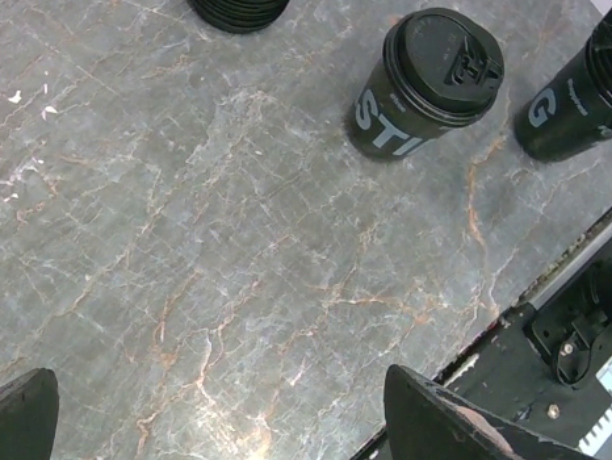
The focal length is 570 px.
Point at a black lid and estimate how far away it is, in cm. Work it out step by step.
Pixel: (451, 54)
Edges: (402, 29), (497, 92)
Size in the image = √((497 − 402)² + (92 − 29)²) = 114 px
Physical size ≈ 8.0 cm
Distance = focal length × physical size ÷ size in the image = 570 × 8.0 ÷ 114 = 40.0 cm
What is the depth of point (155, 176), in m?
0.42
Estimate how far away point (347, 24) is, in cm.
50.9
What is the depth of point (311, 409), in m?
0.41
